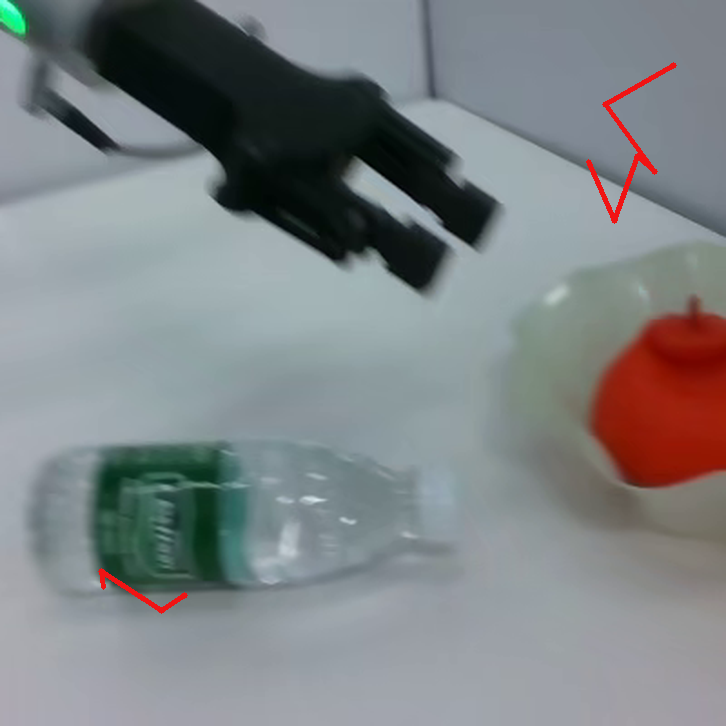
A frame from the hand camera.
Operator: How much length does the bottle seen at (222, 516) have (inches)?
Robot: 6.4 in
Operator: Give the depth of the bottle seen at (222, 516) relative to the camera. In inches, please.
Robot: 17.4 in
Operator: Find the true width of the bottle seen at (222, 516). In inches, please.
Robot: 2.3 in
